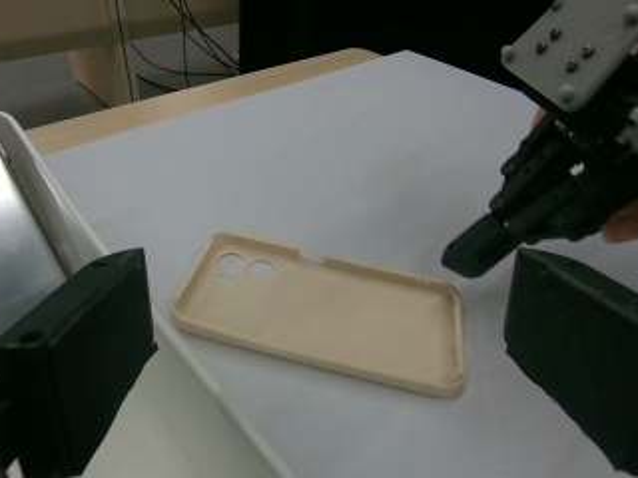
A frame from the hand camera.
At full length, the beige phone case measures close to 170 mm.
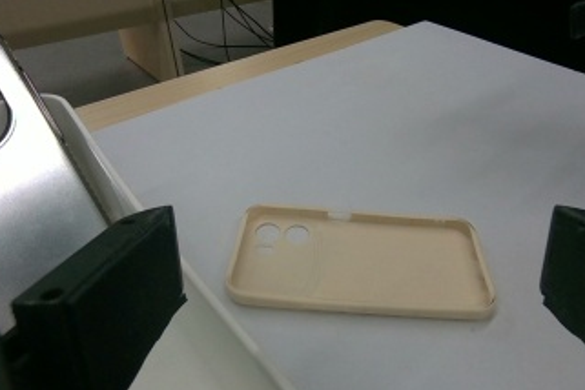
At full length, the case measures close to 172 mm.
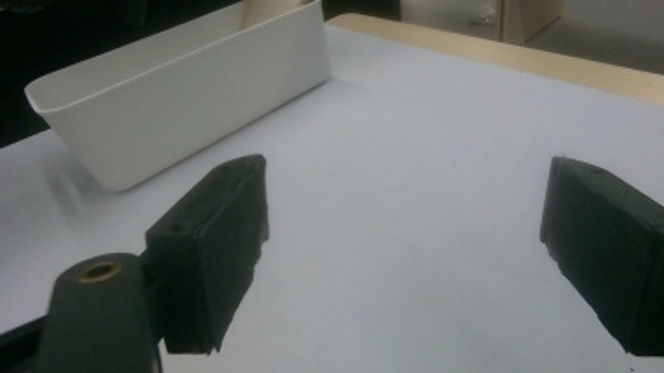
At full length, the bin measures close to 255 mm.
